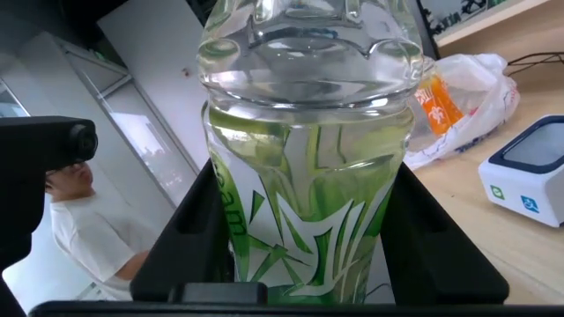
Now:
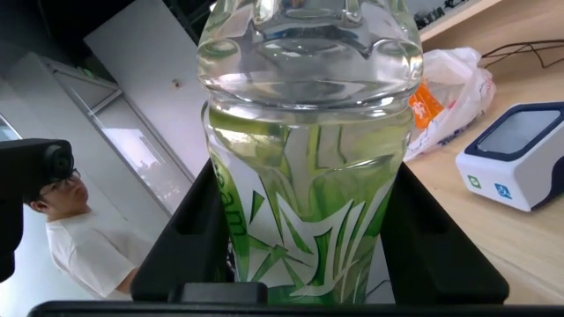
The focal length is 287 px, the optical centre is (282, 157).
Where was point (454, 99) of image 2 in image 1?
[475, 105]
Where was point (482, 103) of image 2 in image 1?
[505, 112]
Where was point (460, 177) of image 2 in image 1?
[481, 186]
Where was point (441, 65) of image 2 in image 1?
[463, 70]
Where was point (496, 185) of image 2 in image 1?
[522, 197]
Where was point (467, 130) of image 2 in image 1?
[487, 139]
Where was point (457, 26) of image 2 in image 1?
[481, 32]
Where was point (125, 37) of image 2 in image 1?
[138, 22]
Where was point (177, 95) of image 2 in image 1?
[186, 84]
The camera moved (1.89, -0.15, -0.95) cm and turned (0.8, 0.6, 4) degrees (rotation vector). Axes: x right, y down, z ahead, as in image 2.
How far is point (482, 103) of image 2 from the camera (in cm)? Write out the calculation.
Same point in image 1: (505, 112)
Lens distortion: small
With the camera's turn undone = (505, 112) rotated by (-0.8, -0.6, -4) degrees = (496, 101)
Parallax in x = 496 − 482 = 14 px
Pixels from centre = 496 − 282 = 214 px
Depth = (focal length × move right − pixels from centre × move ahead) ÷ parallax = (287 × 1.89 − 214 × (-0.95)) ÷ 14 = (542.43 − (-203.3)) ÷ 14 = 745.73 ÷ 14 = 53.3 cm
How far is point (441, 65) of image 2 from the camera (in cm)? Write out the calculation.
Same point in image 1: (463, 70)
Lens distortion: small
With the camera's turn undone = (463, 70) rotated by (-0.8, -0.6, -4) degrees = (452, 63)
Parallax in x = 452 − 441 = 11 px
Pixels from centre = 452 − 282 = 170 px
Depth = (focal length × move right − pixels from centre × move ahead) ÷ parallax = (287 × 1.89 − 170 × (-0.95)) ÷ 11 = (542.43 − (-161.5)) ÷ 11 = 703.93 ÷ 11 = 64.0 cm
